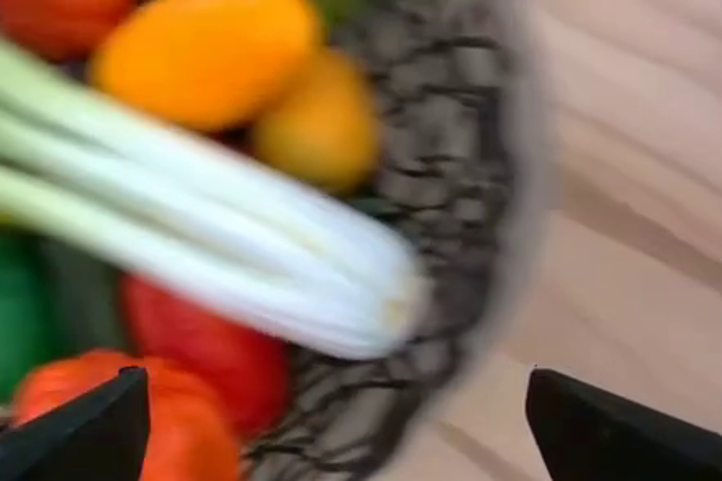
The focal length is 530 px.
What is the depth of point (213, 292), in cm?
20.0
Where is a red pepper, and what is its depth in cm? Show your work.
Pixel: (213, 354)
Opposite edges: (123, 275), (284, 406)
Apparent size = sqrt((284 - 123)^2 + (406 - 275)^2) = 208 px
Physical size: about 8.9 cm
Depth = focal length * physical size / apparent size = 530 * 8.9 / 208 = 22.7 cm
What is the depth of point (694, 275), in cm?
24.9
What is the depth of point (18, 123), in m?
0.209
